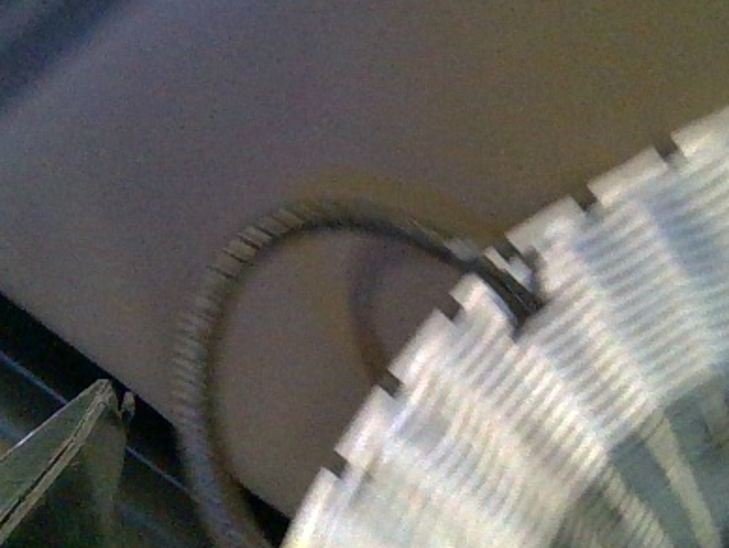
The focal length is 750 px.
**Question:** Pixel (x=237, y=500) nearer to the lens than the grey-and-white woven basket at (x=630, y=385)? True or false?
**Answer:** true

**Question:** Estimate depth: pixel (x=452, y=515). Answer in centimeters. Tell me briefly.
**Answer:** Seen from the camera, pixel (x=452, y=515) lies at a depth of 28.2 cm.

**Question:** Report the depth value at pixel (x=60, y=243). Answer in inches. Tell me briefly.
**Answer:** The depth of pixel (x=60, y=243) is 11.7 in.

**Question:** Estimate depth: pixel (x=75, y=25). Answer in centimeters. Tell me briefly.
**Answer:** The range from the camera to pixel (x=75, y=25) is 24.3 cm.

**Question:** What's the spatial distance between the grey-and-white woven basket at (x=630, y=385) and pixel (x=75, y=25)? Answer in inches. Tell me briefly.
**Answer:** The grey-and-white woven basket at (x=630, y=385) and pixel (x=75, y=25) sit about 10.1 in from each other.

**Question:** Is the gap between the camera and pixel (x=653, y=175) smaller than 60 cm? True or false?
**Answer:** true

